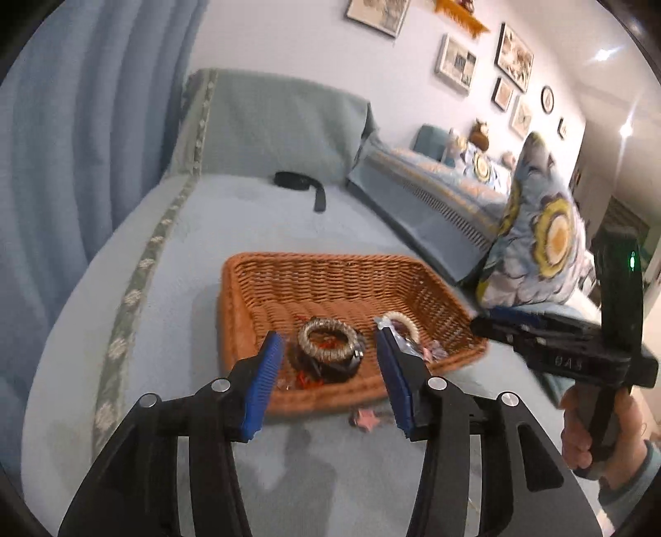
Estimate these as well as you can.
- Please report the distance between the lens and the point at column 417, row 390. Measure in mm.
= 72
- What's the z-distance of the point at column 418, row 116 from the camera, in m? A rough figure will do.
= 1.18
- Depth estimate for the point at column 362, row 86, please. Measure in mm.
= 1006
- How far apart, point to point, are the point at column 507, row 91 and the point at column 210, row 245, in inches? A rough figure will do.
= 83
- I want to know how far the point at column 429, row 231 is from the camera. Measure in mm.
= 633
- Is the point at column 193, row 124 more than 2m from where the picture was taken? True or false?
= false
